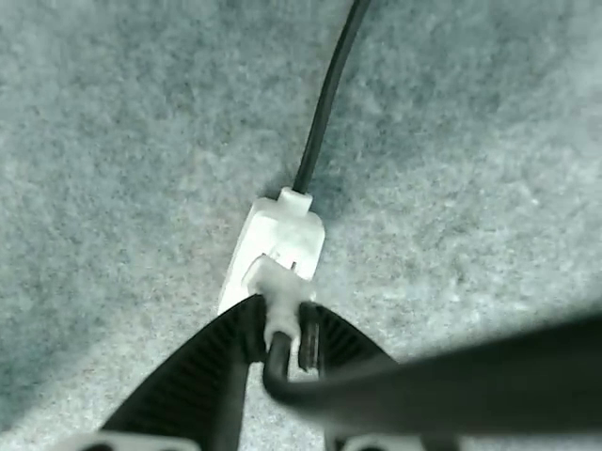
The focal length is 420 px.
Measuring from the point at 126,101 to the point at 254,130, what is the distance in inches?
1.76

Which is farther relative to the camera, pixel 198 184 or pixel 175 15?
pixel 198 184

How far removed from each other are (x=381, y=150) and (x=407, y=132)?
1.1cm

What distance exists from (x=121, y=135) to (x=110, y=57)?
0.085 feet

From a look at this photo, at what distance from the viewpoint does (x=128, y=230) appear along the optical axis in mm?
167

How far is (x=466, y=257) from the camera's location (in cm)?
17.6

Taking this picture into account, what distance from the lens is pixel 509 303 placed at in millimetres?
187

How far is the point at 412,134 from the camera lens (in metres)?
0.15

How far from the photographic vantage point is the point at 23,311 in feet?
0.59

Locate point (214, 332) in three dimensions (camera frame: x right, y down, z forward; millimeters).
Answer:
(-24, 27, 106)

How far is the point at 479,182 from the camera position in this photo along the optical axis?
6.44 inches

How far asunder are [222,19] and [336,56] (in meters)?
0.04

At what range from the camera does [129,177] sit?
0.519 ft

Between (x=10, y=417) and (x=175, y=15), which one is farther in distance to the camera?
(x=10, y=417)

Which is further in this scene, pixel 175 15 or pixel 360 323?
pixel 360 323

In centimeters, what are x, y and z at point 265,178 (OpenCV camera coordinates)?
(-1.7, -1.8, 16.0)

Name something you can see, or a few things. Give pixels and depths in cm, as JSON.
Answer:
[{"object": "small white two-prong plug", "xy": [275, 303], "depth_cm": 12.3}, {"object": "white outlet socket", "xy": [278, 246], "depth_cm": 14.4}]

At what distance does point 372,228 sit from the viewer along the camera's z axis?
0.557 feet
